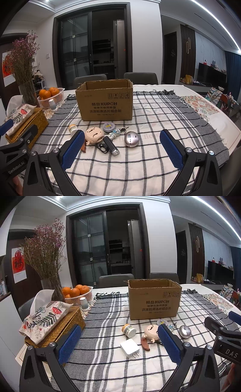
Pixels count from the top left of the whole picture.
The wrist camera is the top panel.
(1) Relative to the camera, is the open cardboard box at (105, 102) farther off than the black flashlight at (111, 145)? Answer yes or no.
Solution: Yes
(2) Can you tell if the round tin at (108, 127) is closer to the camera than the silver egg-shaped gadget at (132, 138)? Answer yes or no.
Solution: No
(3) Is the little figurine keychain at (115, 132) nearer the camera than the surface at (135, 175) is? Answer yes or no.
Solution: No
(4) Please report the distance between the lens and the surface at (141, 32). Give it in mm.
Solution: Looks like 1259 millimetres.
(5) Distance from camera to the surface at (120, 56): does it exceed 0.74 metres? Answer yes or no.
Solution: Yes
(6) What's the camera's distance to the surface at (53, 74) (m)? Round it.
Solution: Its depth is about 1.47 metres.
